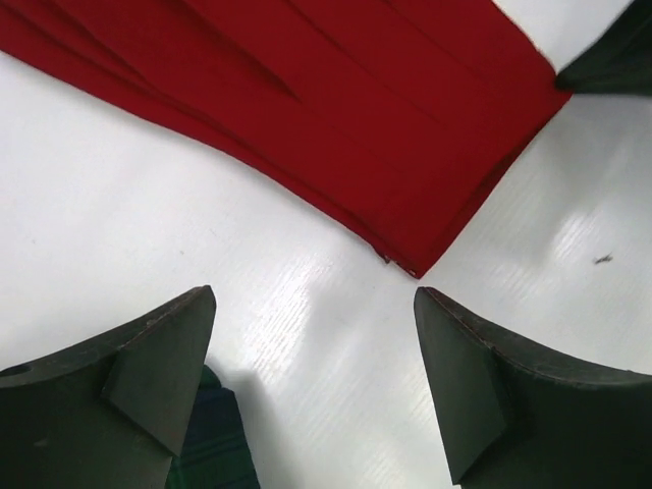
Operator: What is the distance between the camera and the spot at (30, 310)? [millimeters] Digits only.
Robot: 305
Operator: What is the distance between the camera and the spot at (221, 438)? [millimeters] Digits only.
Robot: 249
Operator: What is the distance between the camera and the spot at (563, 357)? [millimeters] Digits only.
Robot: 83
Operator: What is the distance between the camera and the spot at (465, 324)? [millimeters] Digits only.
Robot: 103
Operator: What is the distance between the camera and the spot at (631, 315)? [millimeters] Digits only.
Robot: 262
